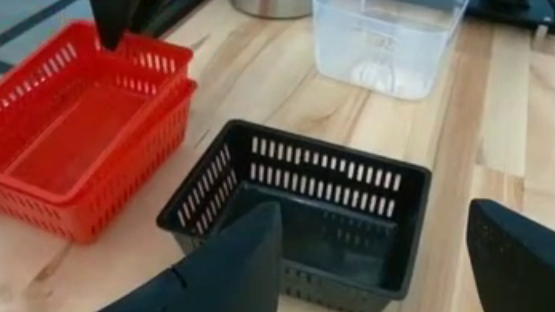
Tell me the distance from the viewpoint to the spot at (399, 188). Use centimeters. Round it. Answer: The camera is 37 centimeters from the spot at (399, 188).
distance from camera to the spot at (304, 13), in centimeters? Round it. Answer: 64 centimeters.
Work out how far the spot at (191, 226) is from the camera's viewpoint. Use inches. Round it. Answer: Approximately 14 inches.
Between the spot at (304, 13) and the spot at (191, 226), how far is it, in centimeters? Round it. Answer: That's roughly 37 centimeters.
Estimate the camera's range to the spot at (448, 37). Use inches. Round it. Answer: 19 inches.
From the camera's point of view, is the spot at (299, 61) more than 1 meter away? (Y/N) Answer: N.
